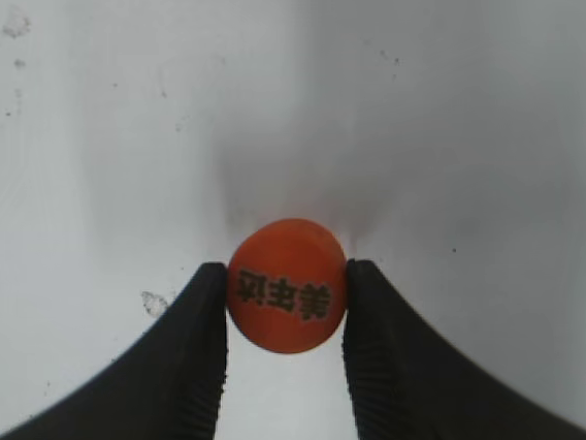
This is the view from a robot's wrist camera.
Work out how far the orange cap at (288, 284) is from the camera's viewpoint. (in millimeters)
112 mm
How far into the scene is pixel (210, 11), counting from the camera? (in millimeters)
122 mm
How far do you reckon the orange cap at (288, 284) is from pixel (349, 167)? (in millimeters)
36 mm
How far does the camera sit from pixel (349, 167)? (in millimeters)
130 mm
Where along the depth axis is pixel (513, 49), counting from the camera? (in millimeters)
118 mm
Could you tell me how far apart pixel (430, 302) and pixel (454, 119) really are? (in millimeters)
49 mm
